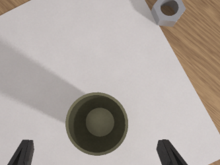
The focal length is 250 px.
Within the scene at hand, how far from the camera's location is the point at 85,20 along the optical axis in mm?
371

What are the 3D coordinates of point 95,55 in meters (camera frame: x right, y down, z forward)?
(-0.022, -0.039, 0.363)

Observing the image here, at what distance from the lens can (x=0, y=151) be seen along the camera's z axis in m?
0.343

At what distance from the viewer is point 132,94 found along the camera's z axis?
0.355 m

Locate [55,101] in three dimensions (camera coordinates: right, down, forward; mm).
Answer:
(-79, 28, 353)

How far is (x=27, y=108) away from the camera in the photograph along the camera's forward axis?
0.352m

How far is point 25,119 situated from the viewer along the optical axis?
1.146 ft

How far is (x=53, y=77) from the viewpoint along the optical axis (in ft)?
1.175

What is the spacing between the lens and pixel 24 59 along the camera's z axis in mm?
362

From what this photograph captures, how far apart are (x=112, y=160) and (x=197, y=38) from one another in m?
0.211

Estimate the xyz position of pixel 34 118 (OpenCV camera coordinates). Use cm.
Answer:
(-11.1, 5.2, 35.0)

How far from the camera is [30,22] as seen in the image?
14.58 inches

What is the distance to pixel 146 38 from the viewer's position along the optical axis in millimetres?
367
